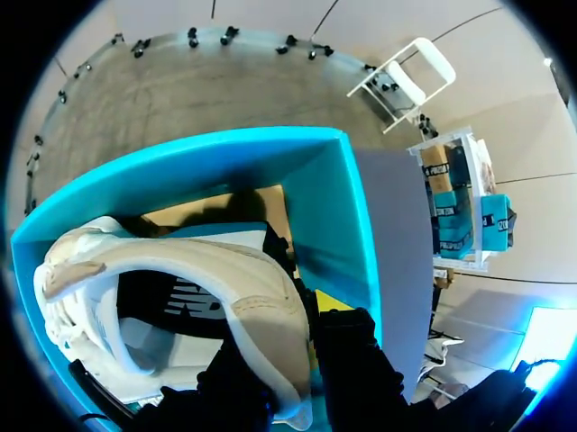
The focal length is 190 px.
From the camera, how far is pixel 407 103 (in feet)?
5.093

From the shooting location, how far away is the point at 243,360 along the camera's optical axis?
0.054 m

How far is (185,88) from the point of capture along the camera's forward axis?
2.706 ft

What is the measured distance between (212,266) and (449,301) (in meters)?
2.066

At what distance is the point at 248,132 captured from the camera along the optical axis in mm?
86

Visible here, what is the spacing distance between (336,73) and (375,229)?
1.601 m

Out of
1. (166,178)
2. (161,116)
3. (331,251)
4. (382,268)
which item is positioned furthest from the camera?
(161,116)

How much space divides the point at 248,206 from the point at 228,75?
1.275m

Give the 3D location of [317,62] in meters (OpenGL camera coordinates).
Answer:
(0.138, 1.336, -1.173)

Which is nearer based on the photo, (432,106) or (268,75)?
(268,75)

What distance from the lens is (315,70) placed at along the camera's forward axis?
3.802 feet

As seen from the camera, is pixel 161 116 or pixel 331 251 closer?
pixel 331 251

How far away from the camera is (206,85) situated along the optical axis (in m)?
0.875

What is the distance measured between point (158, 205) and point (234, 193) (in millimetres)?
91

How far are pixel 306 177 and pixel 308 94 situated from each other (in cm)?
129.4

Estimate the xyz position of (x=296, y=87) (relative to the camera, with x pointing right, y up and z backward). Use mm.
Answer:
(-36, 941, -1093)

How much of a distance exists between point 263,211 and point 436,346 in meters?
1.482

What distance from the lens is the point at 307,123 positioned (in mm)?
1109

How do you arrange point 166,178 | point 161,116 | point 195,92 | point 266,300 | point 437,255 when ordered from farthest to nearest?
point 437,255
point 195,92
point 161,116
point 166,178
point 266,300

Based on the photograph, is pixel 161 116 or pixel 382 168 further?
pixel 161 116

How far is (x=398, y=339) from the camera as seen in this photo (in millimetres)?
316

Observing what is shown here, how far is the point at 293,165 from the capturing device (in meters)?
0.152

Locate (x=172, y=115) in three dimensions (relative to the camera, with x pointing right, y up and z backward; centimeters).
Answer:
(-76.7, 63.4, -80.8)
